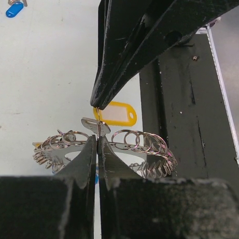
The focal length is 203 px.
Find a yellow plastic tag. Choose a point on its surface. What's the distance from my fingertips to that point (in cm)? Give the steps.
Where the fingertips would meet: pixel (97, 140), depth ≈ 14.9 cm
Yellow plastic tag: pixel (116, 114), depth ≈ 18.2 cm
Forward = object depth − fingertip depth = 18.2 − 14.9 = 3.3 cm
Right of the fingertips ≈ 1.7 cm
Down from the fingertips ≈ -1.9 cm
Total distance = √(forward² + right² + down²) = √(3.3² + 1.7² + (-1.9)²) = 4.2 cm
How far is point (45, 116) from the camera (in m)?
0.356
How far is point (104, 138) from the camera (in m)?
0.139
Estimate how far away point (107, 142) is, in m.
0.128
